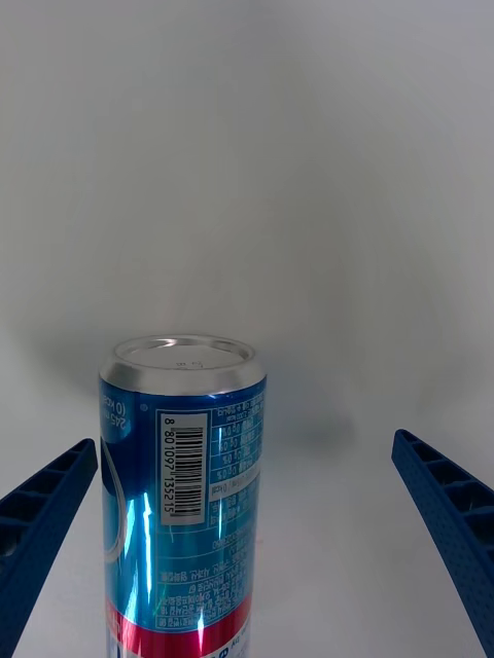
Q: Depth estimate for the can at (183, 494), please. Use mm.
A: 111
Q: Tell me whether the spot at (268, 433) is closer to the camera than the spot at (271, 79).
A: No.
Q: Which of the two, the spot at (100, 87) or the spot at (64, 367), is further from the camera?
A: spot at (64, 367)
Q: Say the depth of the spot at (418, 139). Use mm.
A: 132
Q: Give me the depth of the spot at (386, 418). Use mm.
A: 151
